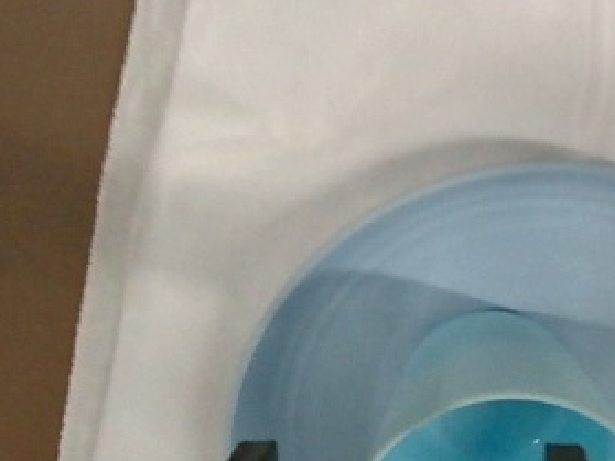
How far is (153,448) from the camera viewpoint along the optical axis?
30.2 cm

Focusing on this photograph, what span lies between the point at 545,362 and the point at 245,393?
0.104 m

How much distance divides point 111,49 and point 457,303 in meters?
0.130

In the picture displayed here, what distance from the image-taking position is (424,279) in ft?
0.883

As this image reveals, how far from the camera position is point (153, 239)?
28.0cm

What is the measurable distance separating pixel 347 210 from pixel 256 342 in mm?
52

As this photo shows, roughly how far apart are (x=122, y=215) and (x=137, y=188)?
0.40 inches

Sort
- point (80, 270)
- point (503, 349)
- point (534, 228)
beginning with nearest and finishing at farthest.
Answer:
point (503, 349) < point (534, 228) < point (80, 270)

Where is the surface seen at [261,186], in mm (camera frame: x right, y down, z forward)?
(-13, -14, 271)

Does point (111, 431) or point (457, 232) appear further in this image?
point (111, 431)

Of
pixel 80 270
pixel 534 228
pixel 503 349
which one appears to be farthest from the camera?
pixel 80 270

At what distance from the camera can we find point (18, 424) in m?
0.305

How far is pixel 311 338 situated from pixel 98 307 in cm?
6.9

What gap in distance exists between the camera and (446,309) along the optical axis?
0.272 metres

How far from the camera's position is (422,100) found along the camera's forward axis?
0.845 feet

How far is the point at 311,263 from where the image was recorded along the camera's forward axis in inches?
10.72

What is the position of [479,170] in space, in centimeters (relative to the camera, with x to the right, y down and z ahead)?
(5.3, -1.8, 25.8)

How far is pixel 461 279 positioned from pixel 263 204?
66mm

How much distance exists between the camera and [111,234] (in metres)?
0.281

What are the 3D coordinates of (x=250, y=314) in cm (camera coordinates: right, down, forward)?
(-1.7, 2.7, 28.4)

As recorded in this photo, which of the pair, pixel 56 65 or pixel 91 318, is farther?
pixel 91 318

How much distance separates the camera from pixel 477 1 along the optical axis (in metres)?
0.247

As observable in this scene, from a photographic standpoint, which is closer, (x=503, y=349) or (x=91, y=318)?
(x=503, y=349)
